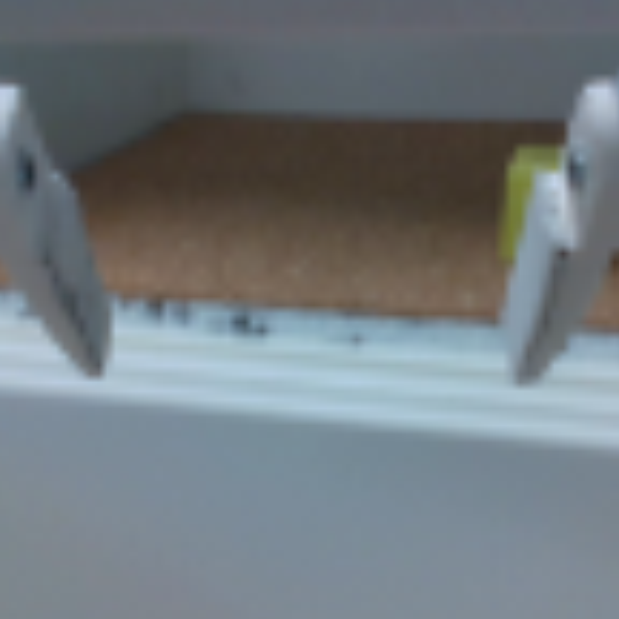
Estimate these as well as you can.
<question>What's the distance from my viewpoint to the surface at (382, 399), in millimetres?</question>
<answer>269 mm</answer>
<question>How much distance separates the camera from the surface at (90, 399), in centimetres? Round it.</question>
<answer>28 cm</answer>
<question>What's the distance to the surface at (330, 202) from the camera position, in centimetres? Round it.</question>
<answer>41 cm</answer>
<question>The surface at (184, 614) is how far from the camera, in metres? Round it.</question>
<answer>0.30 m</answer>
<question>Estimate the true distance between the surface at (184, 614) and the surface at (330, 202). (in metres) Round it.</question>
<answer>0.19 m</answer>
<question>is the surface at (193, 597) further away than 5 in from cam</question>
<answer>yes</answer>
